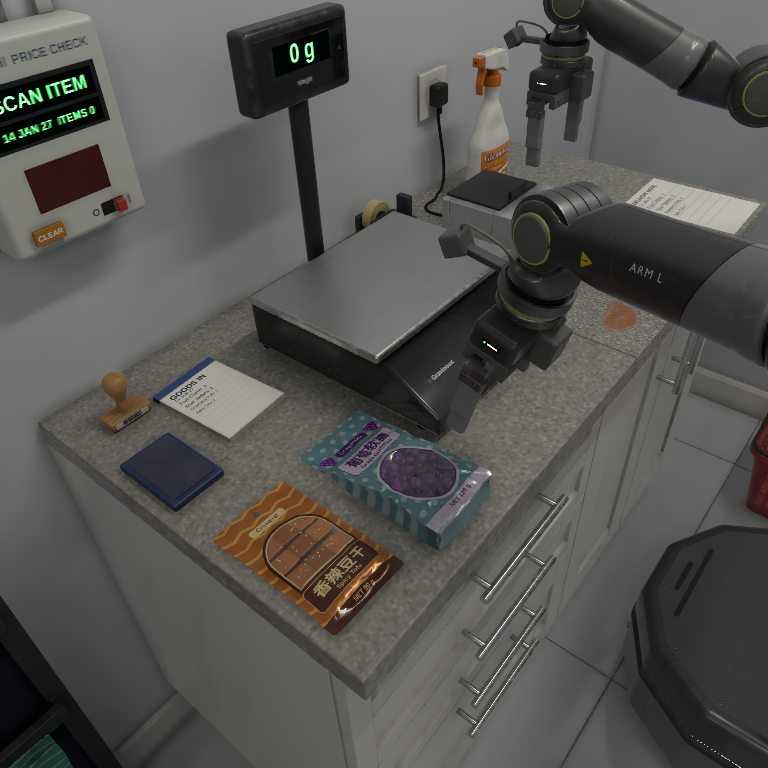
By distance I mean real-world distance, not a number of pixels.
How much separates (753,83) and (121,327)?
0.917m

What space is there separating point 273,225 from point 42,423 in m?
0.465

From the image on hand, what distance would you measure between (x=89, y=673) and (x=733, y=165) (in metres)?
1.871

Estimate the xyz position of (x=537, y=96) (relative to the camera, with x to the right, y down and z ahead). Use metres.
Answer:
(0.222, -0.415, 0.991)

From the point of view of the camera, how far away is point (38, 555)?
39.86 inches

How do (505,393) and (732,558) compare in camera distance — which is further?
(732,558)

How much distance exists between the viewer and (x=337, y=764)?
2.804ft

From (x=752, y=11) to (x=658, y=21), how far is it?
90.0 cm

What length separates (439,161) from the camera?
142.7cm

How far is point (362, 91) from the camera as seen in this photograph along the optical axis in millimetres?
1166

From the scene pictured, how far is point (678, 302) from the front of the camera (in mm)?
453

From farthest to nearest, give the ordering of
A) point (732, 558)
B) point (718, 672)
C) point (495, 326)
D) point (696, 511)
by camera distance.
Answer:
point (696, 511)
point (732, 558)
point (718, 672)
point (495, 326)

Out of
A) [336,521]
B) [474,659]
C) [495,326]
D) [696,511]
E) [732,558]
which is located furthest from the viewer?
[696,511]

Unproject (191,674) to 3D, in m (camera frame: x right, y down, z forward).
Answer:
(-0.329, 0.497, 1.175)

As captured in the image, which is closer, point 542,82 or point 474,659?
point 542,82

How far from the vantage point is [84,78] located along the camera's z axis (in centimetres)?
73.6

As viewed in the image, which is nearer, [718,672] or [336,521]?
[336,521]

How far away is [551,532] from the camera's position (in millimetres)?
1112

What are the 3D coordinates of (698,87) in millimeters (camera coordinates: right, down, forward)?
(428, -403, 933)

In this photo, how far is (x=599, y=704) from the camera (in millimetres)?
1465

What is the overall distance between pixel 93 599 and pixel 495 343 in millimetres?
880

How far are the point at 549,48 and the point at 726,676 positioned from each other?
1.105 meters

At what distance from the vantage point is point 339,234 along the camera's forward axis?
1266mm
